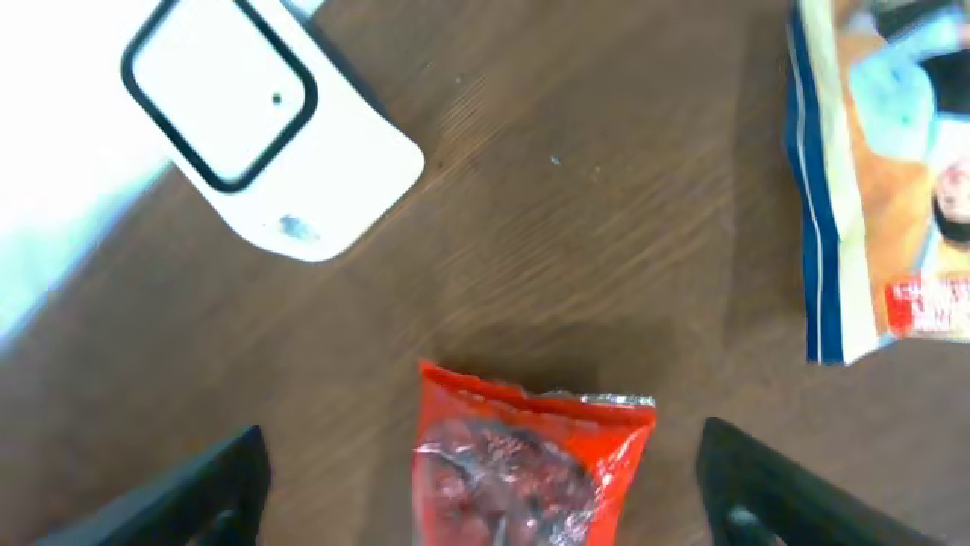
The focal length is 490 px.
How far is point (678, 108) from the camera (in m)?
0.22
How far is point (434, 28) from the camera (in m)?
0.27
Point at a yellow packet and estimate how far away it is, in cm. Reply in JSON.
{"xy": [888, 181], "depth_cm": 15.8}
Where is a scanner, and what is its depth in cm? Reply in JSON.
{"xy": [249, 129], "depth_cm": 22.6}
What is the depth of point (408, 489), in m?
0.26
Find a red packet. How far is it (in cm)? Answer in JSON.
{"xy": [534, 454], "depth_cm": 20.9}
